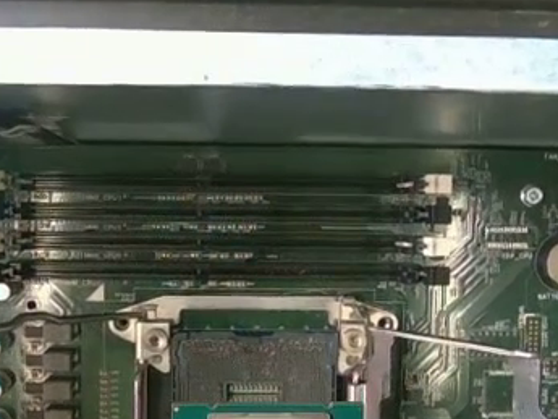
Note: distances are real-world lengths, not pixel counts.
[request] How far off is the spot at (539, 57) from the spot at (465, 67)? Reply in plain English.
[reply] Straight-line distance, the spot at (465, 67) to the spot at (539, 57): 0.9 cm.
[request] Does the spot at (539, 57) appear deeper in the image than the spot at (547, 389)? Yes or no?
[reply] no
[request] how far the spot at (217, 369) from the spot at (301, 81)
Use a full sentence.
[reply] In the real scene, the spot at (217, 369) and the spot at (301, 81) are separated by 16.4 cm, point to point.
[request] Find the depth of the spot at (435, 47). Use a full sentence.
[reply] The distance from the camera to the spot at (435, 47) is 8.2 cm.
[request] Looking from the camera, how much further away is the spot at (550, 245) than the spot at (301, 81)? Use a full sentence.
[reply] Behind the spot at (301, 81), at a greater camera distance, sits the spot at (550, 245), by 15.7 cm.
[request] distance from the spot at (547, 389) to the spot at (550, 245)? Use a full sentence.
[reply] Taking depth into account, the spot at (547, 389) and the spot at (550, 245) are 5.4 cm apart.
